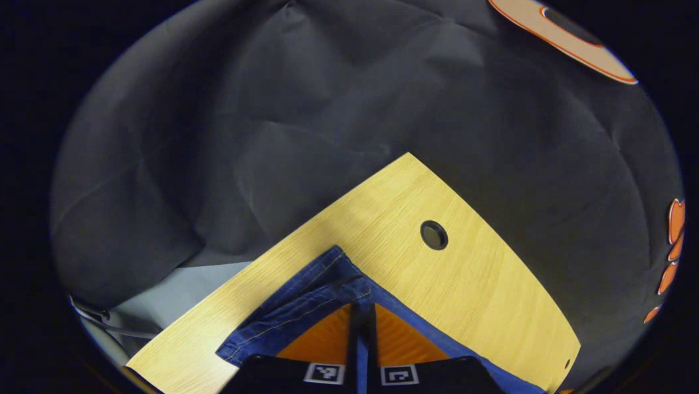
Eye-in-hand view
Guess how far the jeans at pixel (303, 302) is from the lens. About 18.5 centimeters
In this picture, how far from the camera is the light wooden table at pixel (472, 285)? About 28.0 centimeters
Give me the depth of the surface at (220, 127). About 42.0 centimeters
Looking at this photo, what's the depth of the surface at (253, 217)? About 66.7 centimeters
